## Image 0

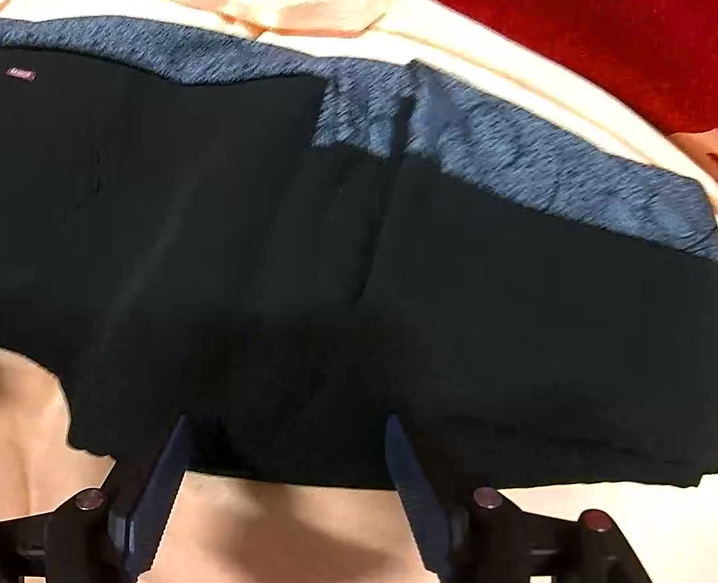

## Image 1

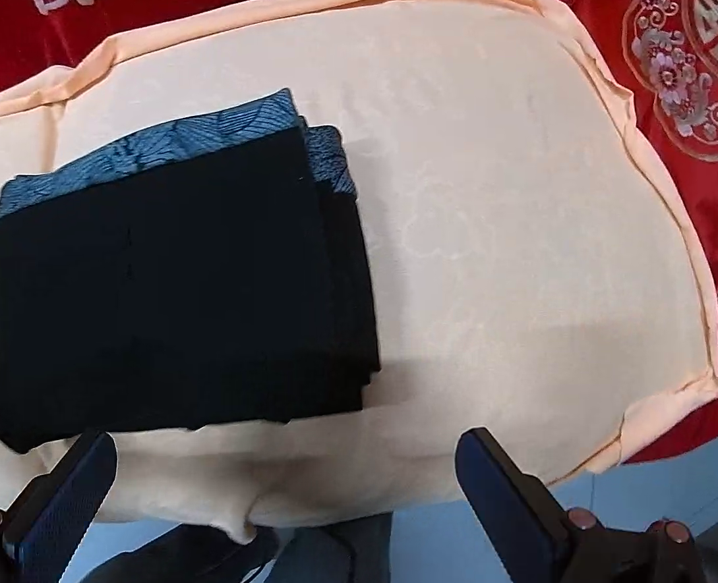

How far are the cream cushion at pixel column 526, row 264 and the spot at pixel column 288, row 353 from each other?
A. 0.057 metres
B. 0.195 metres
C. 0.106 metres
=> B
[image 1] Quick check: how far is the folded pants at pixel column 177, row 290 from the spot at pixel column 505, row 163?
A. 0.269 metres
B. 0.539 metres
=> A
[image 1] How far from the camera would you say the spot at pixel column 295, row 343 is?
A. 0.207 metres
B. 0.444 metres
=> A
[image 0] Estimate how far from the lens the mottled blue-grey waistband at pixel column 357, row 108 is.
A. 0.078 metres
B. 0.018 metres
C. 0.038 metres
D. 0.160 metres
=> D
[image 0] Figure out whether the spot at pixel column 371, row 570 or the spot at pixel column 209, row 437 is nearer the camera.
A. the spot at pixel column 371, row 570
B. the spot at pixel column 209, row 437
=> B
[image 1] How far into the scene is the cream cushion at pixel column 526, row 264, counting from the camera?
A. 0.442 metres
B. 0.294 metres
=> B
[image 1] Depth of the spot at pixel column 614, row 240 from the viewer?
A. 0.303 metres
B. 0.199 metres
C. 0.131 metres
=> A
